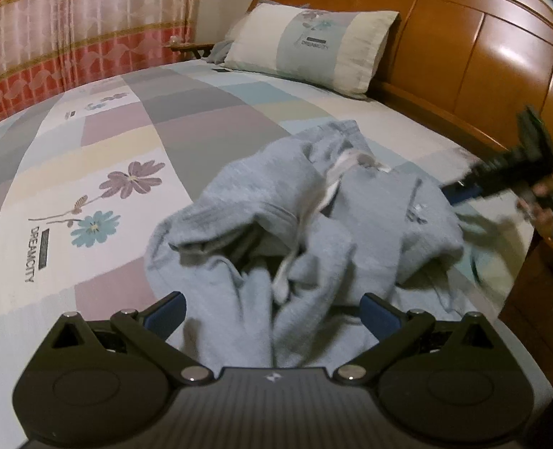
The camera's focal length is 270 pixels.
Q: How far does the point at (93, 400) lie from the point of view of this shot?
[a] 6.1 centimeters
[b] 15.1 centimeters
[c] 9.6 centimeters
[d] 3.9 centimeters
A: d
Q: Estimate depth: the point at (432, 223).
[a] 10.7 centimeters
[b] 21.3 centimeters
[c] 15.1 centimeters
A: b
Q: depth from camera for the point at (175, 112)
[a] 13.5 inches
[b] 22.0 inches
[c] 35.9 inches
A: b
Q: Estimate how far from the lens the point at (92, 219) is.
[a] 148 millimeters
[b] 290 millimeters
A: b
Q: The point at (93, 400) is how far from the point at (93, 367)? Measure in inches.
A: 0.5 inches
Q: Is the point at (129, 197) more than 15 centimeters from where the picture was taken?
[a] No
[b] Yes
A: b
